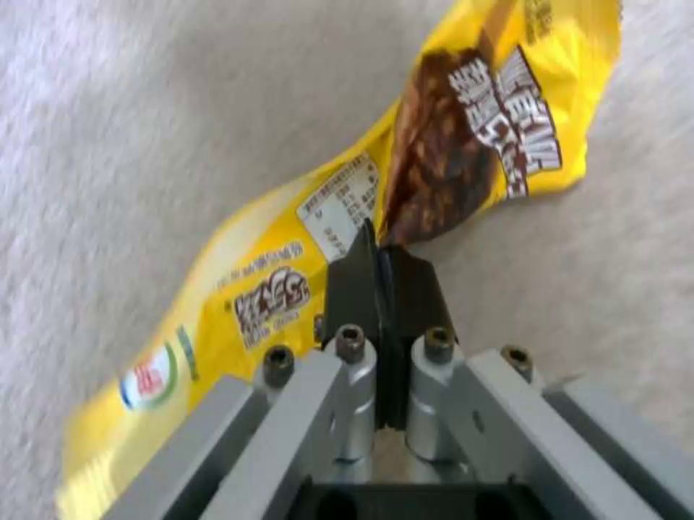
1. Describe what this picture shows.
A gripper with black fingertips is at a crumpled yellow snack wrapper with brown and white printing, lying on a light grey surface.
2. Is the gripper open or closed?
Closed, or nearly so
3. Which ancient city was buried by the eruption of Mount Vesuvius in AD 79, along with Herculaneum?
Pompeii
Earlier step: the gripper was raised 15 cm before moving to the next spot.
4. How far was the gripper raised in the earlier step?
15 cm
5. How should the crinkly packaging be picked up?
Pinch it firmly and lift slowly
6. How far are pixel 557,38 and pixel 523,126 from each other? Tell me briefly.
Looks like 28 millimetres.
